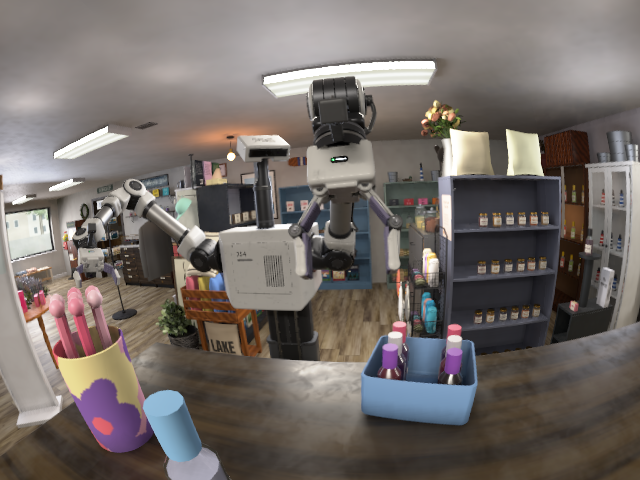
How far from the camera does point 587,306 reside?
155.4cm

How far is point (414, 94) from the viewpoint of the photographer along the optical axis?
2.160 meters

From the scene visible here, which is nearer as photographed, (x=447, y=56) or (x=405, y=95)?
(x=447, y=56)

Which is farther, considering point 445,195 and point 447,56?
point 445,195

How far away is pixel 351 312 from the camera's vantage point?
12.065 feet

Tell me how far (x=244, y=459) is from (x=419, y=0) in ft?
4.929

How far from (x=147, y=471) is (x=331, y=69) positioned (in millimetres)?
1911

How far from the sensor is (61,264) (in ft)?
20.626

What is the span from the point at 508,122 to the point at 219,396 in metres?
3.885

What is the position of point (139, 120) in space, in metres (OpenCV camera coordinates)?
(-1.594, -1.055, 2.058)

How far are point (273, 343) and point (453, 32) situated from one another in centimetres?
175.4

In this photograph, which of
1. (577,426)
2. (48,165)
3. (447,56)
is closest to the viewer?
(577,426)

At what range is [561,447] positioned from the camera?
19.4 cm

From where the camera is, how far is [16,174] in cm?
235.5

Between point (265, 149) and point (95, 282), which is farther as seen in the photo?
point (95, 282)

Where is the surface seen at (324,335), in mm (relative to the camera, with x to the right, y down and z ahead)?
(50, 1061, 3096)

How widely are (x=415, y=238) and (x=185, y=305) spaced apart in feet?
7.326

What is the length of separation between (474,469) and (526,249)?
7.999ft

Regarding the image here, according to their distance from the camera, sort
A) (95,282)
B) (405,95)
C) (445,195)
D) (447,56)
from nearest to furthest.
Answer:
(447,56) < (445,195) < (405,95) < (95,282)

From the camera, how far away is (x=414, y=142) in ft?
14.199

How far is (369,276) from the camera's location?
189.39 inches

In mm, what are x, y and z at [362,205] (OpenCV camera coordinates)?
(690, -560, 4639)

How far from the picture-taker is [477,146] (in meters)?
1.728
